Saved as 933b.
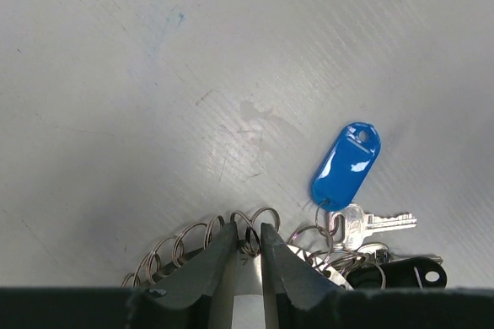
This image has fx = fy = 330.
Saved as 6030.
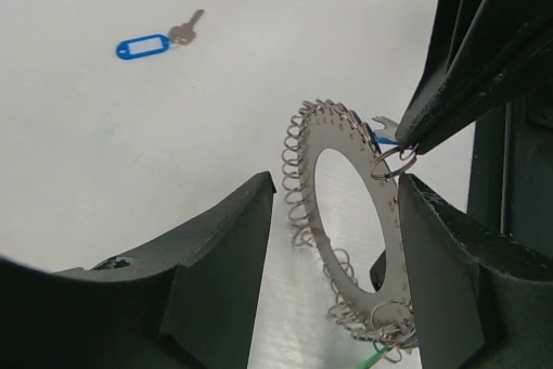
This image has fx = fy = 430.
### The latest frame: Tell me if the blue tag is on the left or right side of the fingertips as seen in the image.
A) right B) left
B) left

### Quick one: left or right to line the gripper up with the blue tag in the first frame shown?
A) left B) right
B) right

